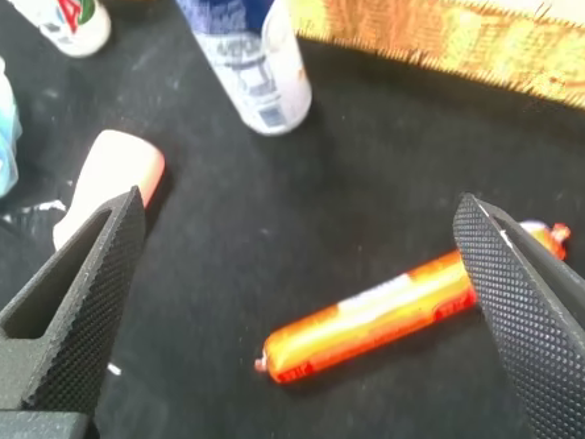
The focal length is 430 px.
camera distance the point at x=477, y=160 minus the point at x=480, y=11: 36 mm
the point at x=519, y=40 depth estimate: 235 mm
the point at x=353, y=398 distance to camera: 241 mm
measured depth of the point at x=198, y=422: 255 mm
depth at the point at x=548, y=73: 246 mm
the point at x=445, y=112 observed depth: 275 mm
dist the point at x=480, y=11 to the point at x=519, y=40: 28 mm
